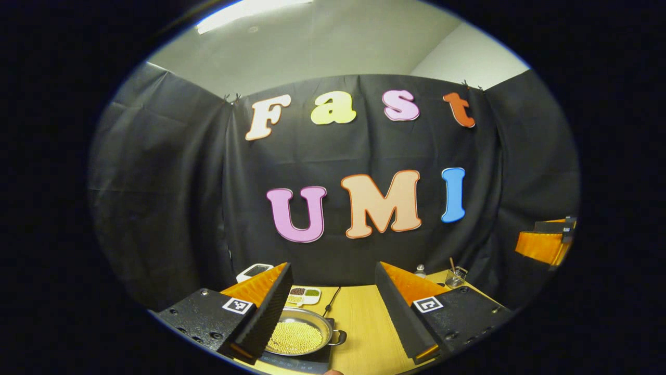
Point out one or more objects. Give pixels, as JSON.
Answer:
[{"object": "black flat cooktop", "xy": [296, 359]}]

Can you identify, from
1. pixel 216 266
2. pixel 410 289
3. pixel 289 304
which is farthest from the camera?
pixel 216 266

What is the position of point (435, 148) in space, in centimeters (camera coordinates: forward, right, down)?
(67.7, 49.5, -23.6)

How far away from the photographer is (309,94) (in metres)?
0.774

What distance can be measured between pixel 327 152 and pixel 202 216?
854mm

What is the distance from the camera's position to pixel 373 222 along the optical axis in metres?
0.693

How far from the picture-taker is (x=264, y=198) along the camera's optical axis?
751 millimetres

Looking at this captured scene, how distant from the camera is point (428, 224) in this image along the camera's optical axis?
0.671 meters

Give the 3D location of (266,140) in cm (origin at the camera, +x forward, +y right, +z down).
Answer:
(76.8, -34.1, -29.4)

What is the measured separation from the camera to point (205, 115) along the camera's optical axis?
832 millimetres

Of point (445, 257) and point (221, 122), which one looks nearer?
point (445, 257)

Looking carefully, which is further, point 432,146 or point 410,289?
point 432,146

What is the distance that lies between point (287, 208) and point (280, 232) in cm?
13.5

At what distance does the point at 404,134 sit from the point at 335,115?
0.352 metres

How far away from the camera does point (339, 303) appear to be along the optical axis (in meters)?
0.567

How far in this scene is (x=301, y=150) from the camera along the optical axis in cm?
74.6

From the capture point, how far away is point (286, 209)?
733 millimetres

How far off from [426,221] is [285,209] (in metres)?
0.655
